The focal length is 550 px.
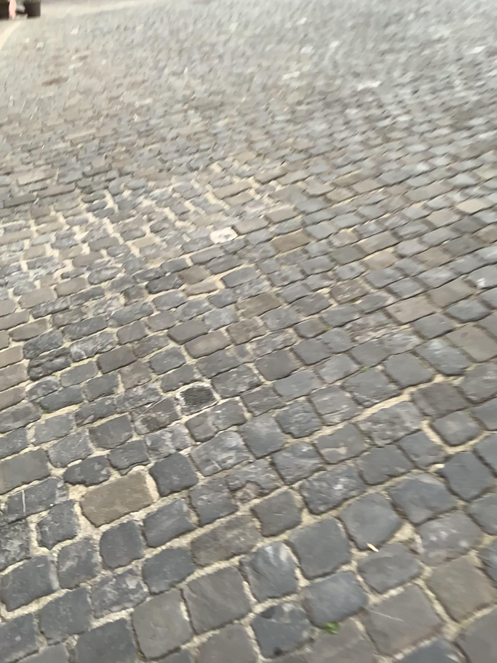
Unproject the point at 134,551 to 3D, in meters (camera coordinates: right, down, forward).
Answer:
(-0.31, 0.60, 1.49)

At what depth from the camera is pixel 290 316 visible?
87.3 inches

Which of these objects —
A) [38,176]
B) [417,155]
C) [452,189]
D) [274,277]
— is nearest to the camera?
[274,277]

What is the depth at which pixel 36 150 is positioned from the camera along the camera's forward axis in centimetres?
433

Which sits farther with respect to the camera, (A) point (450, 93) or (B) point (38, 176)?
(A) point (450, 93)

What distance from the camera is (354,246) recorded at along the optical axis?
256 cm

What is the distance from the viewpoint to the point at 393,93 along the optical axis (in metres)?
4.36

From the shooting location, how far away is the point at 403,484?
1.55 m

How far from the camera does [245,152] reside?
3727 mm

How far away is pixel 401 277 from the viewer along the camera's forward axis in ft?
7.62

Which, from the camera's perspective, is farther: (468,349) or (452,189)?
(452,189)

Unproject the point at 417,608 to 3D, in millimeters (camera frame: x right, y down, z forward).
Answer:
(390, 650, 1284)

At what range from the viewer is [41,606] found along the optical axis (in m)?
1.39

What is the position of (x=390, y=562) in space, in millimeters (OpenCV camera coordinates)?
(354, 582, 1381)

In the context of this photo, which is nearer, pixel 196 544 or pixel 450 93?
pixel 196 544

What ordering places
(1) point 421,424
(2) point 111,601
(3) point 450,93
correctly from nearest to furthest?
(2) point 111,601
(1) point 421,424
(3) point 450,93

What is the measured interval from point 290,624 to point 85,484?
75cm

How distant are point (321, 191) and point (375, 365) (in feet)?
4.76

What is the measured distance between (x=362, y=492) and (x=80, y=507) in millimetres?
818

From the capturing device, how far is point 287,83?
498 cm

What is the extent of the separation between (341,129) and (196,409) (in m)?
2.70

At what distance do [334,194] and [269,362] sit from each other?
4.54ft

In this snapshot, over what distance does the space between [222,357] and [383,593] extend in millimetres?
1014
